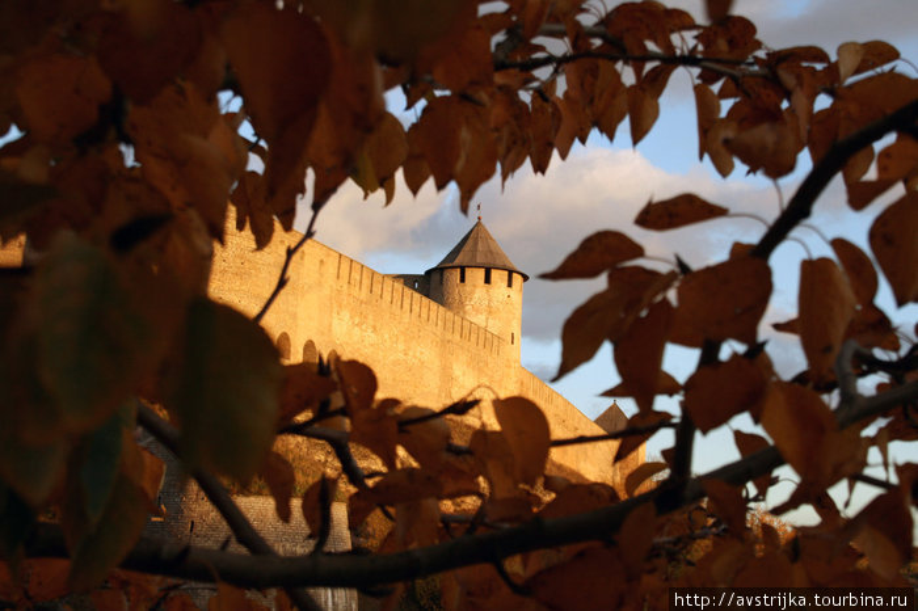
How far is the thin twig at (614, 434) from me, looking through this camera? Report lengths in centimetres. Depth: 59.7cm.
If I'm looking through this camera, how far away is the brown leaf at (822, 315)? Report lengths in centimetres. Roughly 57.3cm.
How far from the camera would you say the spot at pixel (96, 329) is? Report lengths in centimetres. Estimated at 54.9cm.
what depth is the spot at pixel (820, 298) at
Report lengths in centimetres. It's 57.3cm away.
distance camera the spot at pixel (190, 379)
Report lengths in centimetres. Roughly 55.1cm.
